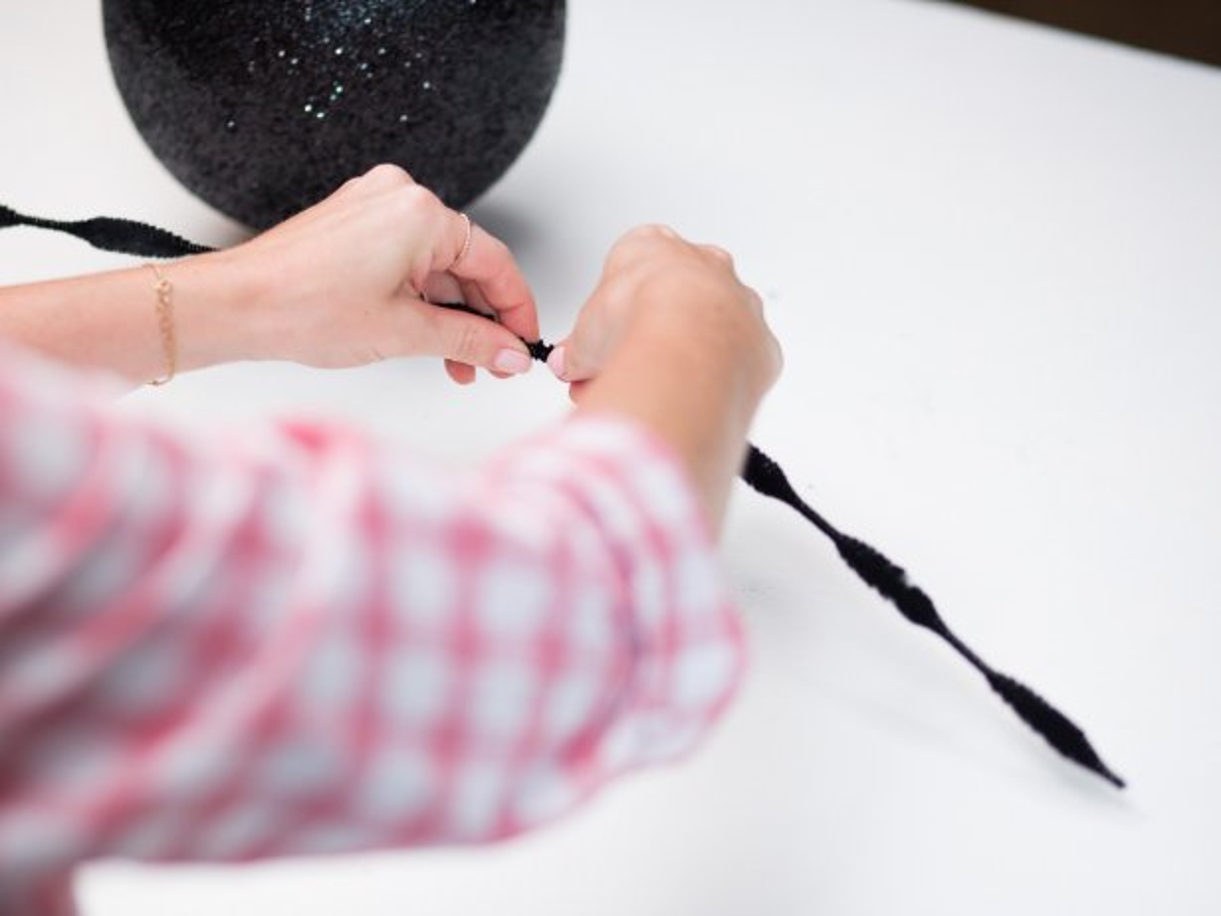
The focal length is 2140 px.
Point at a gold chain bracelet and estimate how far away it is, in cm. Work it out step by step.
Position in the image: (165, 324)
Edge pixels: (155, 264), (169, 379)
Span in the image = sqrt((169 - 155)**2 + (379 - 264)**2) = 116 px
Real span ~ 5.3 cm
Distance from the camera = focal length * real span / span in the image = 2140 * 5.3 / 116 = 97.8 cm
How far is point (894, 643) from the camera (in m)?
0.98
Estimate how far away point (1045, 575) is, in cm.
101.5
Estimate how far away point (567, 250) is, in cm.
120.0
